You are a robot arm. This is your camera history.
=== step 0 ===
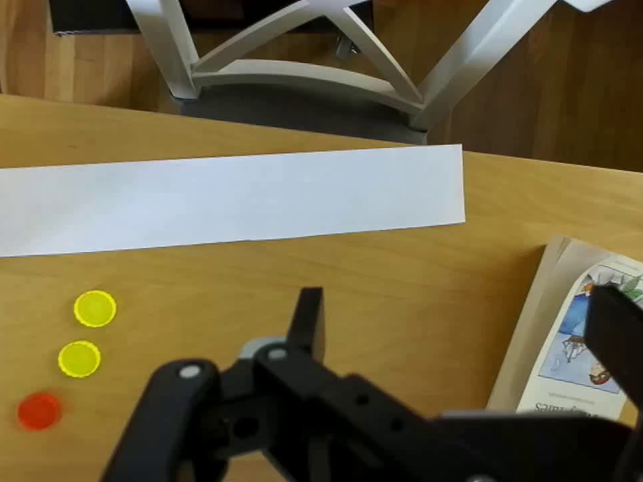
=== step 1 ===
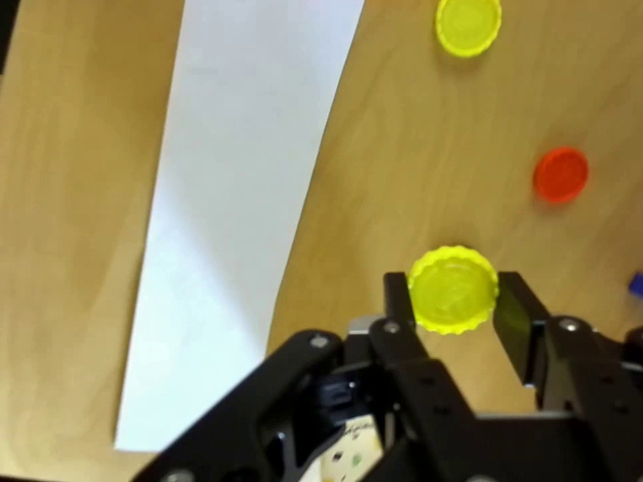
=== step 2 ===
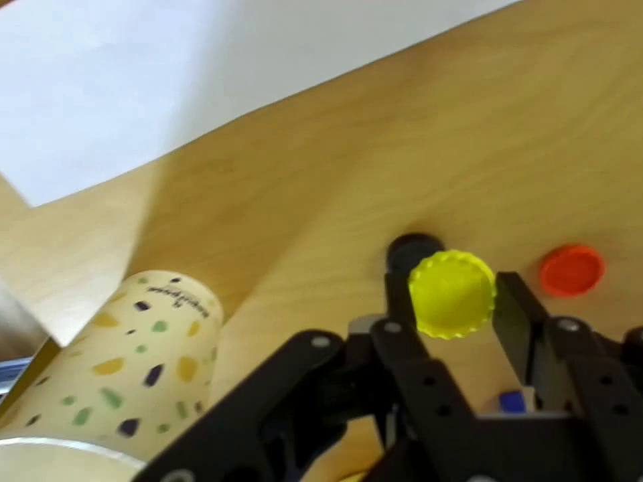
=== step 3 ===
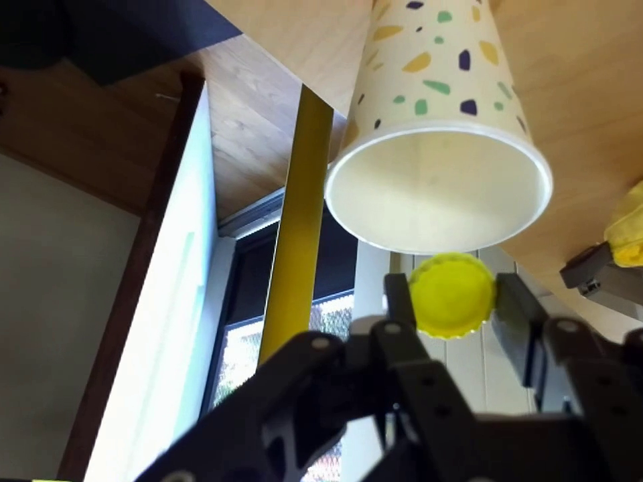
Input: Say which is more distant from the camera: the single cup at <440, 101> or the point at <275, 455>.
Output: single cup at <440, 101>
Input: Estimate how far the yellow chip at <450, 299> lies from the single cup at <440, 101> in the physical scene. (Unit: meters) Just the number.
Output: 0.070
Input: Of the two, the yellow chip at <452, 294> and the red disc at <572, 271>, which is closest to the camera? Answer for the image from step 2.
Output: yellow chip
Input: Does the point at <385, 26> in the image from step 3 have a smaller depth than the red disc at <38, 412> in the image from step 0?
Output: yes
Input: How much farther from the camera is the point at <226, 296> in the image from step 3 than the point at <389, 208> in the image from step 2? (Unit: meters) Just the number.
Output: 1.983
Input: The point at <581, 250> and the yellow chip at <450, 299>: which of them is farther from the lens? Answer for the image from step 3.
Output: point at <581, 250>
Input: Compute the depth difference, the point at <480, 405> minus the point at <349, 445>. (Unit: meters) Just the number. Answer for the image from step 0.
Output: 0.407
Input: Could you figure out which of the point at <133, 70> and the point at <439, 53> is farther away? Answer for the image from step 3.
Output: point at <133, 70>
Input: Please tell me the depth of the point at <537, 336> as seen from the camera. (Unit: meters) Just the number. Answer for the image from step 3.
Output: 0.127
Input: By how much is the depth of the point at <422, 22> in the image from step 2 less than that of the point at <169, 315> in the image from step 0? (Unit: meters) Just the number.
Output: 0.271
